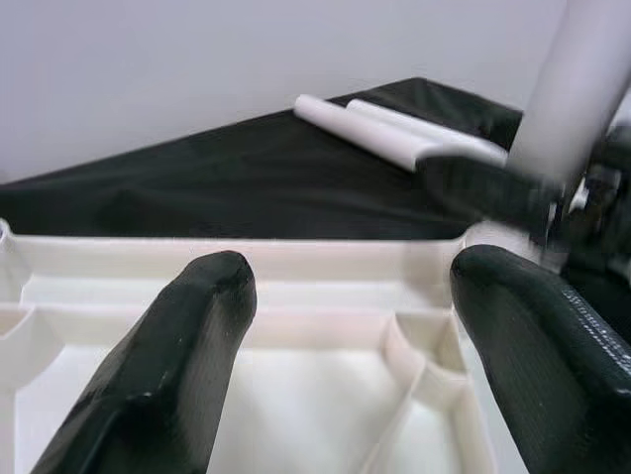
1. Check: point (309, 125) nearer than 300 mm to camera? Yes or no?
no
2. Which object lies further away from the lens, point (138, 348) or point (301, 377)?
I'd go with point (301, 377).
3. What is the distance between the camera and point (160, 342)?
Somewhere near 62 mm.
4. Between point (383, 313) and point (514, 365), which is further from where the shot was taken?
I'd go with point (383, 313).
5. How distant is point (383, 313) from point (514, 365)?
Roughly 129 mm in a straight line.
6. depth of point (363, 371)
Depth: 202 mm.
